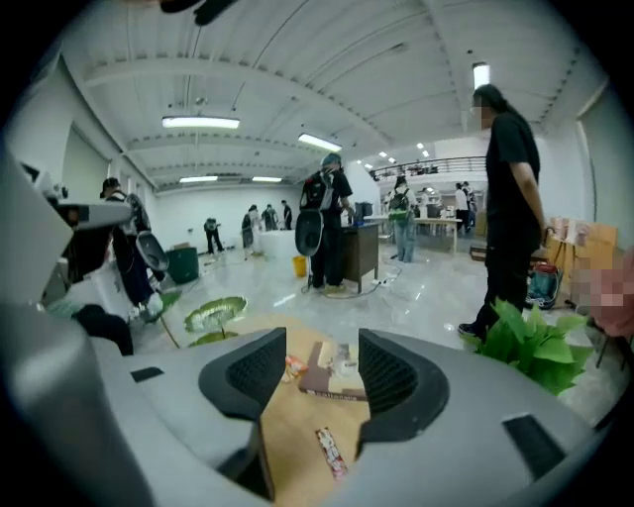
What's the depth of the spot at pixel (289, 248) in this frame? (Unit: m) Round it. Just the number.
3.6
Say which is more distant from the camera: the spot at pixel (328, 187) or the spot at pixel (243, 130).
spot at pixel (243, 130)
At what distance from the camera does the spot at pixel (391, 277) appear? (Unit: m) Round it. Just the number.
2.0
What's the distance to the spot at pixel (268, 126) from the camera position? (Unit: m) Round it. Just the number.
2.4
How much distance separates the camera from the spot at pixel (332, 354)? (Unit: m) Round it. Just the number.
0.4
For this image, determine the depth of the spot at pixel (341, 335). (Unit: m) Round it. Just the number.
1.1
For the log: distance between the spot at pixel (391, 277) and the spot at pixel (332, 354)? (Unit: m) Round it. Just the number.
1.9
